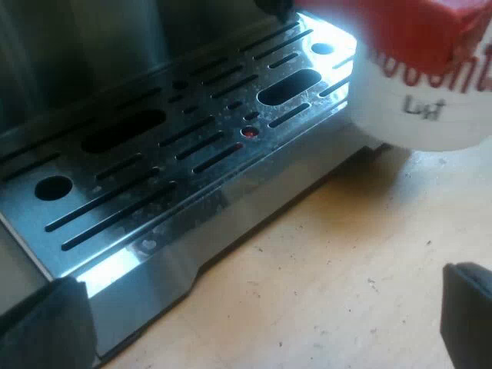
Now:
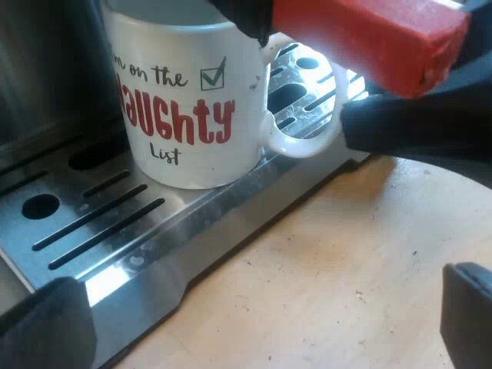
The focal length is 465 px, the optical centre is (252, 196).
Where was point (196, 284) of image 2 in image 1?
[207, 269]
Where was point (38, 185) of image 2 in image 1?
[51, 167]
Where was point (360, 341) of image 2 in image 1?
[372, 330]
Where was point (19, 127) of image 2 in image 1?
[32, 109]
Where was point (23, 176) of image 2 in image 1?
[35, 158]
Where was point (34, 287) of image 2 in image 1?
[47, 267]
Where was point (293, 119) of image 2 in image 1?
[307, 105]
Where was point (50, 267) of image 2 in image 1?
[62, 248]
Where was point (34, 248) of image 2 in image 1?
[46, 229]
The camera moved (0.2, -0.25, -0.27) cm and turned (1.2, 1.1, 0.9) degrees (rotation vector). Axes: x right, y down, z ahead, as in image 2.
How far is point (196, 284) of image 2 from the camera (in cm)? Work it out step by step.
Match in image 1: (207, 269)
Lens distortion: small
Without the rotation = (207, 269) rotated by (-1.2, -1.1, -0.9) degrees = (199, 280)
Parallax in y = 280 - 284 = -4 px, too small to triangulate
Depth: about 28.3 cm
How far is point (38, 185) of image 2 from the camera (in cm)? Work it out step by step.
Match in image 1: (51, 167)
Lens distortion: small
Without the rotation = (51, 167) rotated by (-1.2, -1.1, -0.9) degrees = (40, 180)
Parallax in y = 180 - 185 = -5 px, too small to triangulate
Depth: about 25.7 cm
